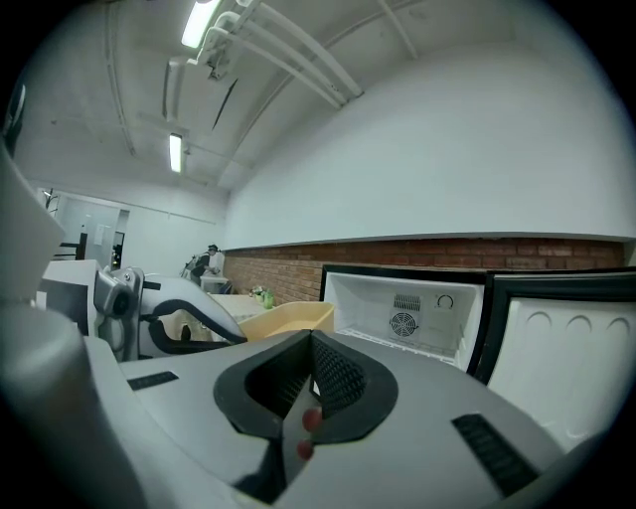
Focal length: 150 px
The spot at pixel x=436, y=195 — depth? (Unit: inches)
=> 22.7 inches
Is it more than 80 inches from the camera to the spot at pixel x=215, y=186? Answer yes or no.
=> yes
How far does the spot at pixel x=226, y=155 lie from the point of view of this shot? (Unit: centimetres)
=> 240.2 centimetres
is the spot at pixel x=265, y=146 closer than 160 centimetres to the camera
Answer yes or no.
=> no
